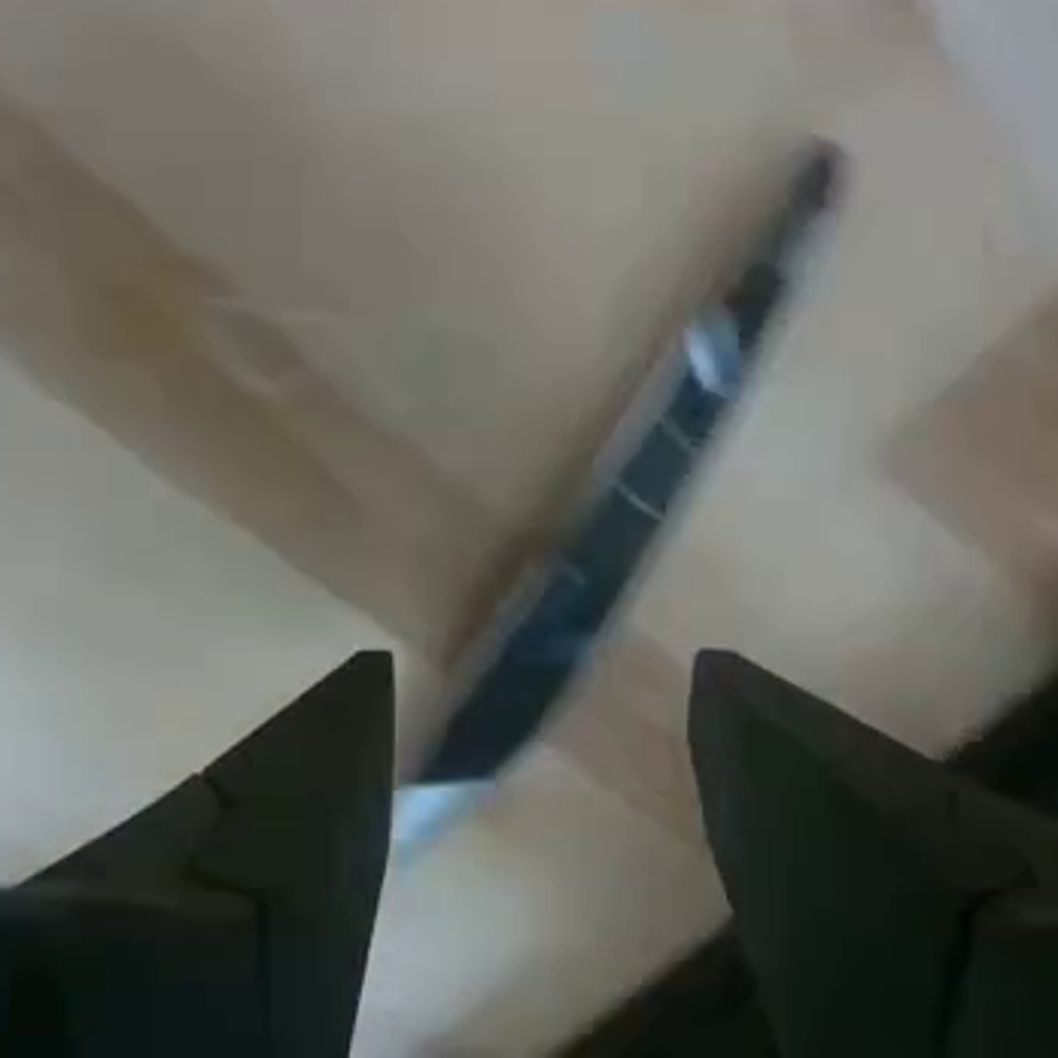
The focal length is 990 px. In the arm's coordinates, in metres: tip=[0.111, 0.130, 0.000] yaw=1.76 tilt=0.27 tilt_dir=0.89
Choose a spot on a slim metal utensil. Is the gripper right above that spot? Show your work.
Slim metal utensil: pixel (643, 530)
Spot straight below the gripper: (504, 573)
Gap right in the image ≈ 0.018 m
Gap up in the image ≈ 0.004 m
Image right, in the arm's axes = (cos(yaw), sin(yaw)) = (cos(1.76), sin(1.76)) = (-0.188, 0.982)
Image up, in the arm's axes = (-sin(yaw), cos(yaw)) = (-0.982, -0.188)
Move = gap right · image right + gap up · image up = 0.018 · (-0.188, 0.982) + 0.004 · (-0.982, -0.188) = (-0.007, 0.017) m
Goal = tip + move = (0.111, 0.130) + (-0.007, 0.017) = (0.104, 0.147) m
Distance to move = √((-0.007)² + 0.017²) = 0.018 m
Lined up (within 0.02 m)? 0.018 < 0.02, so yes
